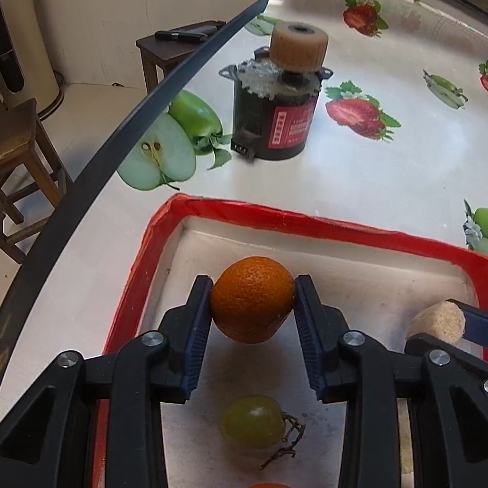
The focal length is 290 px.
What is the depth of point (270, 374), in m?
0.12
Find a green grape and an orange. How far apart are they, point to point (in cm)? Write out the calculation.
Green grape: pixel (252, 422), depth ≈ 9.2 cm
Orange: pixel (252, 296), depth ≈ 10.3 cm
Gap in the image plane ≈ 5.2 cm
Depth gap = 10.3 - 9.2 = 1.1 cm
Distance = √(gap in the image plane² + depth gap²) = √(5.2² + 1.1²) = 5.3 cm
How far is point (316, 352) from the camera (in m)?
0.07
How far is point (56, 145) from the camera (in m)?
1.26
